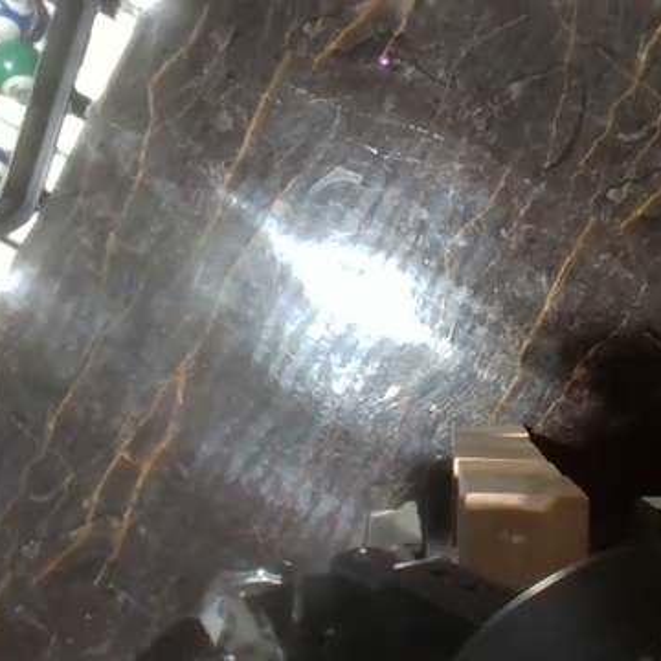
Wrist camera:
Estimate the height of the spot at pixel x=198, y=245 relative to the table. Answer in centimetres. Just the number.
0.0
